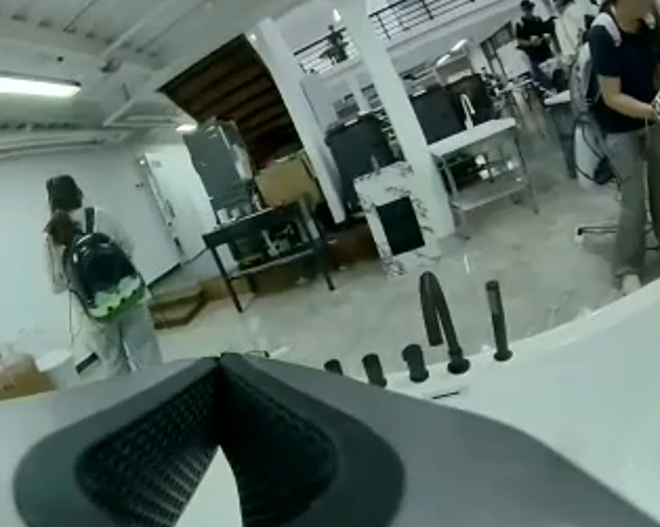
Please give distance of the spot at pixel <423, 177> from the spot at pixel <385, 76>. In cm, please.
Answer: 98 centimeters
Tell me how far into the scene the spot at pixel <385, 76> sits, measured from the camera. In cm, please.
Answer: That's 269 centimeters.
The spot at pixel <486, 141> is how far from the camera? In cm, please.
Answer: It's roughly 268 centimeters from the lens.
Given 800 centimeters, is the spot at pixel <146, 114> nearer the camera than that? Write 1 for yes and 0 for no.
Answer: 1
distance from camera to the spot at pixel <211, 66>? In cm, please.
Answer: Estimated at 323 centimeters.
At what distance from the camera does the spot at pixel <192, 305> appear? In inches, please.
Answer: Depth: 133 inches.
